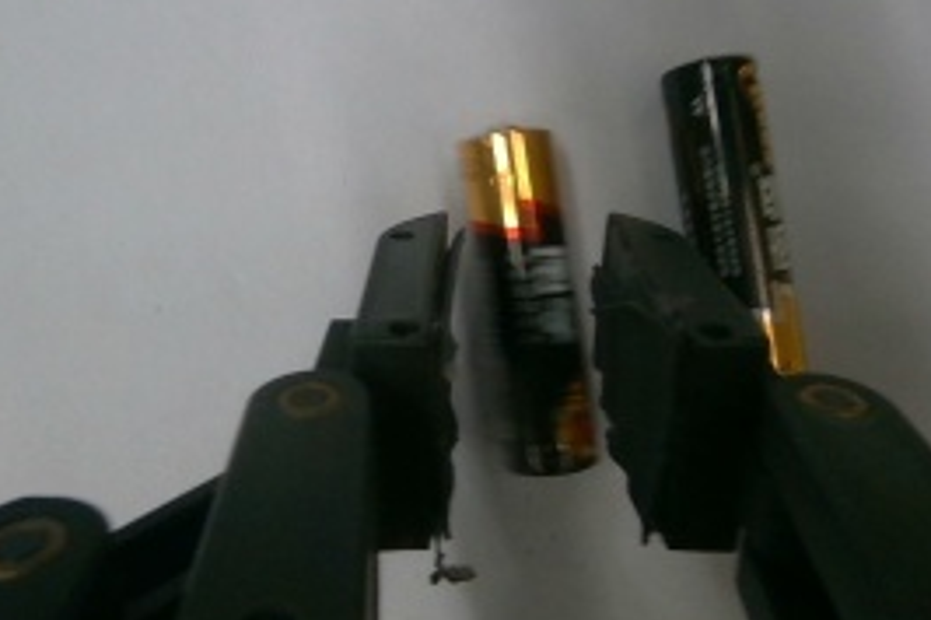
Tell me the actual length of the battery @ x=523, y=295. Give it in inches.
2in
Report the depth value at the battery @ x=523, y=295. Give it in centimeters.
10cm
